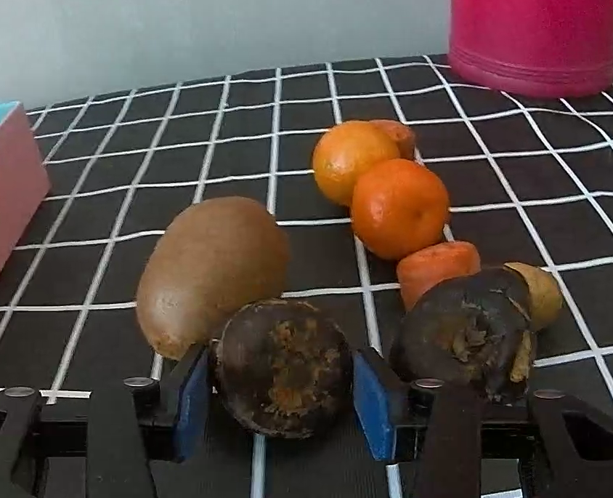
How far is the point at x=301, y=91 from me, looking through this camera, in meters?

0.369

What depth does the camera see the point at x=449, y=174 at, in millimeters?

268

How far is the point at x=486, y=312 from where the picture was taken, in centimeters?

15.1

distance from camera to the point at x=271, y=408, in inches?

5.3

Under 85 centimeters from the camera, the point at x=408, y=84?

yes

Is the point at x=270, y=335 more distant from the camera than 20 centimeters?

no

